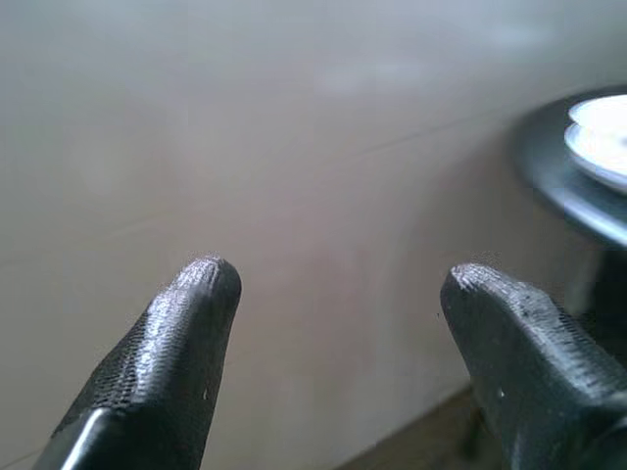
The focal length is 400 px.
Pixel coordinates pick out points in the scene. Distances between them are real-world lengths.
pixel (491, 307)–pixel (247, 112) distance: 38 cm
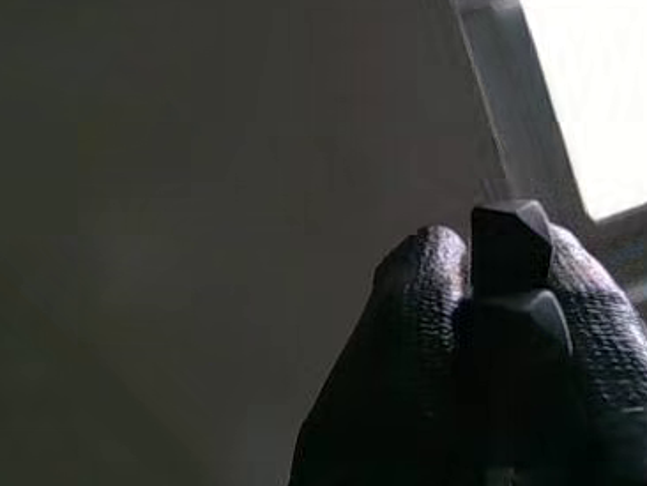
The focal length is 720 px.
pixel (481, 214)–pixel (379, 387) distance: 3 cm
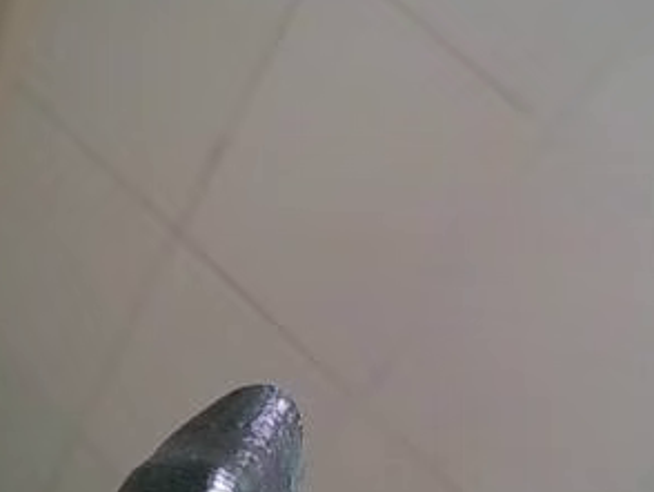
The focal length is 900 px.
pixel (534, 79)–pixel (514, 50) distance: 2 cm
